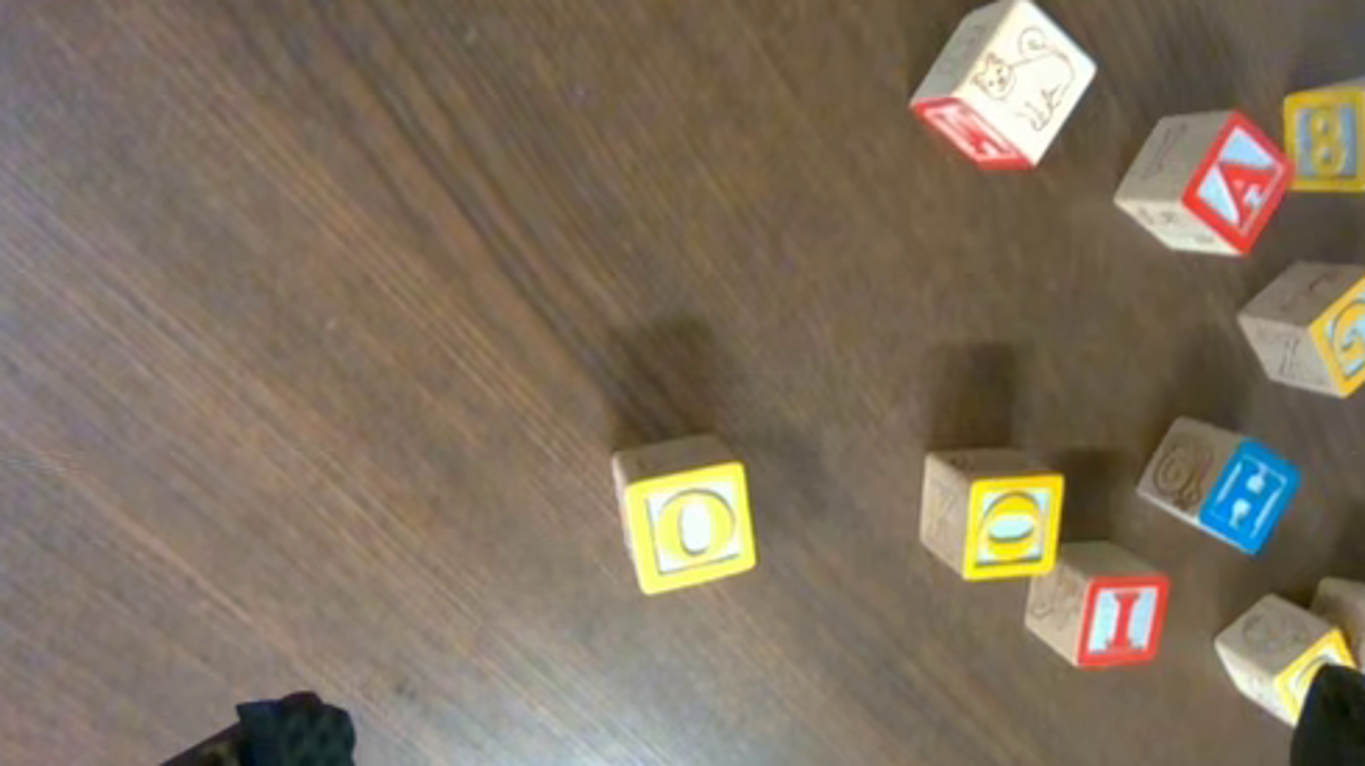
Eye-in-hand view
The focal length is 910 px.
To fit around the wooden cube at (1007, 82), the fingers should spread 3.6cm.
